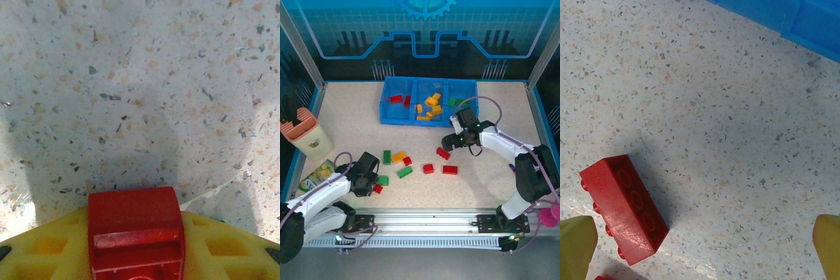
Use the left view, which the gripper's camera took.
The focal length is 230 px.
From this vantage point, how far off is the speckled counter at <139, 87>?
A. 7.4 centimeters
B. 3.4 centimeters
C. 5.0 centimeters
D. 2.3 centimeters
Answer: A.
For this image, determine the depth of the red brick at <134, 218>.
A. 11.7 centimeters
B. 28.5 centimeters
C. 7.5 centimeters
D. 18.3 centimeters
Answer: C.
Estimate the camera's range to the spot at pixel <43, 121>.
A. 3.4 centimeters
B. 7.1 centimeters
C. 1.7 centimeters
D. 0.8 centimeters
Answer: B.
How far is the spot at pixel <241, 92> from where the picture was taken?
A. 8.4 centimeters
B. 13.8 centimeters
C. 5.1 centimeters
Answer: A.
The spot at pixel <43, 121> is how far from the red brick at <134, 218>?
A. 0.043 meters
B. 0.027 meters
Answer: A.
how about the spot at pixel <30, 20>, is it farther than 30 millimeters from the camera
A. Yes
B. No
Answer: A.
